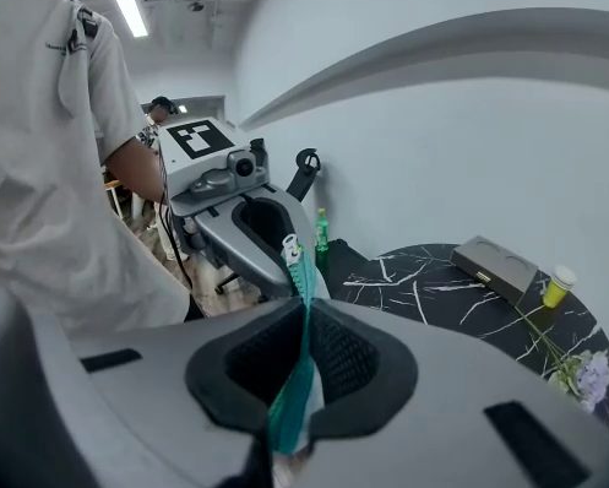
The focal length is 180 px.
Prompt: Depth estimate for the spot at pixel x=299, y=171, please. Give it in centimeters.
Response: 128.6 cm

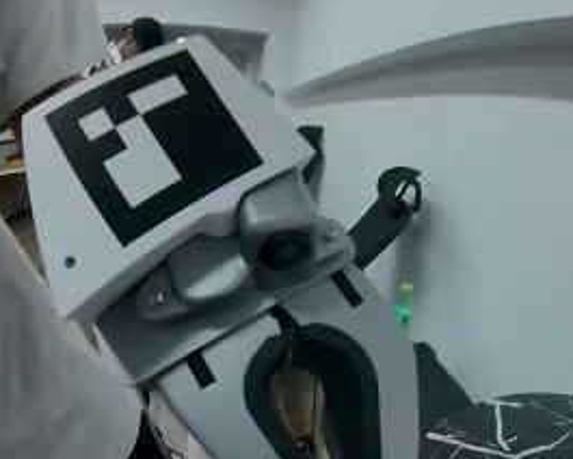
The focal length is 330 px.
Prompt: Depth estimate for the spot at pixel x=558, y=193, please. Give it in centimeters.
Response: 67.7 cm

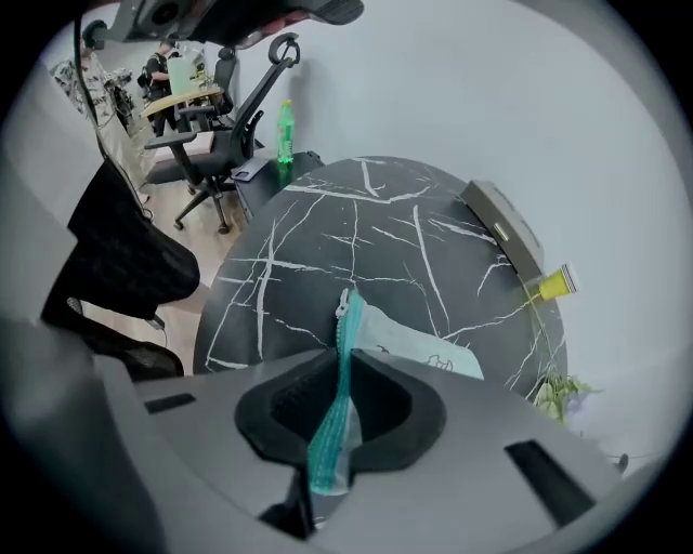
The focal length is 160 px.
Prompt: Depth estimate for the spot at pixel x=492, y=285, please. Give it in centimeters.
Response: 20.6 cm

